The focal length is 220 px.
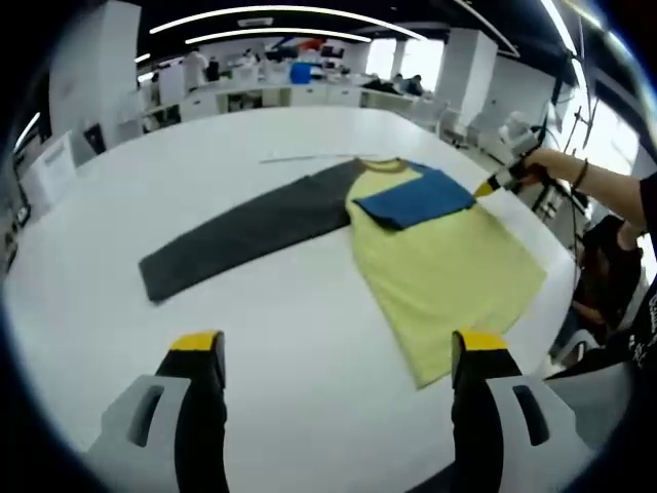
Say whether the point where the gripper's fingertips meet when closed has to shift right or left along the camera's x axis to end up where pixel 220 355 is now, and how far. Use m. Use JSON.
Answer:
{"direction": "left", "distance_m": 0.054}

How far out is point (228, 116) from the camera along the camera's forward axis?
71.3 cm

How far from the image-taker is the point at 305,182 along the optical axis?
374 millimetres

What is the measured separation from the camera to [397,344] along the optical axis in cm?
19.3

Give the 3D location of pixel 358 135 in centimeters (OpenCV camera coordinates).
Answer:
(6.9, -33.5, 62.5)

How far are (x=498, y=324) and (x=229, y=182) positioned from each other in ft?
1.593

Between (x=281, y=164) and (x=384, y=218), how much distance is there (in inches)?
9.67

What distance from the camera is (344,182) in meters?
0.389

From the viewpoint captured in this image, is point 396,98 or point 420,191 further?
point 396,98

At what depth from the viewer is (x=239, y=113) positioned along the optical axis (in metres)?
0.751

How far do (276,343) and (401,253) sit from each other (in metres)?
0.190

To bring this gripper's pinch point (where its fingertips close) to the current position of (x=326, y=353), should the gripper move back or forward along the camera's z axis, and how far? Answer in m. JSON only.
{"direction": "forward", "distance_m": 0.056}

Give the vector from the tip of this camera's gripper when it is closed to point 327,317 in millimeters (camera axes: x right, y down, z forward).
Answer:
(-6, 24, 83)

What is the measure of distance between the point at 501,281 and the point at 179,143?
879mm

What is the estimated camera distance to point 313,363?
0.173 metres

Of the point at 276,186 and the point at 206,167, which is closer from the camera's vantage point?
the point at 276,186

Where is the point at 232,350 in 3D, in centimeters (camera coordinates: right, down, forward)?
(-9.6, 10.0, 16.8)

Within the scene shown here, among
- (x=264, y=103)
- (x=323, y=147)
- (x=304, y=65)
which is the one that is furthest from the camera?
(x=264, y=103)

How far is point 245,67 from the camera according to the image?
4.790 feet

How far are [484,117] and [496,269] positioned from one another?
4904mm

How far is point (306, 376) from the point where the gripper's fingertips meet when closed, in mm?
80

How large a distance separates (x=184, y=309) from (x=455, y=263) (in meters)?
0.349

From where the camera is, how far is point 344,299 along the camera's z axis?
225 mm

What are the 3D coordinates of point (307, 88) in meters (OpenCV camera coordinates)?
(-0.297, -1.561, 1.815)

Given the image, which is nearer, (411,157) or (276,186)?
(276,186)

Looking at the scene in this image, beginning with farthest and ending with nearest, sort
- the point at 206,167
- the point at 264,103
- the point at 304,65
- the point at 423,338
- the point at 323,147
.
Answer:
the point at 264,103 → the point at 304,65 → the point at 323,147 → the point at 206,167 → the point at 423,338

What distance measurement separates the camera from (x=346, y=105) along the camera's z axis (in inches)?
83.20
